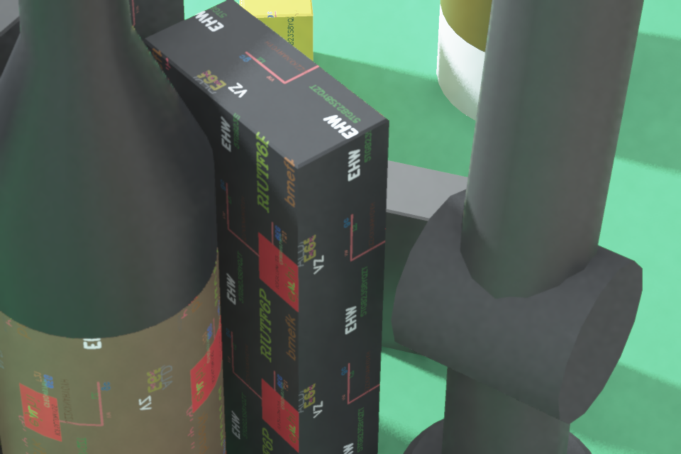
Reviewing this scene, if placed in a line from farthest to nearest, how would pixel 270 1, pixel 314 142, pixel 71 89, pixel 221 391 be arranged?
pixel 270 1 → pixel 221 391 → pixel 314 142 → pixel 71 89

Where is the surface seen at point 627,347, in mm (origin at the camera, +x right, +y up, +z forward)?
(115, -48, 848)

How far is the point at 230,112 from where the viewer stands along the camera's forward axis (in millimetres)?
665

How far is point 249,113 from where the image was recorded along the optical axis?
66.4 centimetres

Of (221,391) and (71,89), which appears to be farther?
(221,391)

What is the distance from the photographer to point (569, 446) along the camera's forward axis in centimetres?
76.3

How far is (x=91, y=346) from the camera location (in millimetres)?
642

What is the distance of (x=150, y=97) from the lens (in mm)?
613

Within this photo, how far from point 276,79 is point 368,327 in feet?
0.320

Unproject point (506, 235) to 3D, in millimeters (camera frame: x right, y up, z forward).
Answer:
(51, -3, 650)

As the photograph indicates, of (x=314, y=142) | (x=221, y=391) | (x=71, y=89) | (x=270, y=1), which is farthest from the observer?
(x=270, y=1)

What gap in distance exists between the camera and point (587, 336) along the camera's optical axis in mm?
663

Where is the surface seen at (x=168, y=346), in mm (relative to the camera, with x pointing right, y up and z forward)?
(-53, -37, 654)

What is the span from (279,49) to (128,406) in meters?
0.126

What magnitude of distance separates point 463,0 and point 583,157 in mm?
295

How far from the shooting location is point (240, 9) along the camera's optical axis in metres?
0.704

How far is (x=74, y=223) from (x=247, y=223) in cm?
9.0

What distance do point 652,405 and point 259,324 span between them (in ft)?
0.619

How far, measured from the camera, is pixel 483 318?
0.667 metres

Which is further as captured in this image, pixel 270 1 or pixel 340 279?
pixel 270 1

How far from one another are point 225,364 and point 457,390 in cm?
9.4

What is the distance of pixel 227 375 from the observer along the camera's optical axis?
2.477 ft
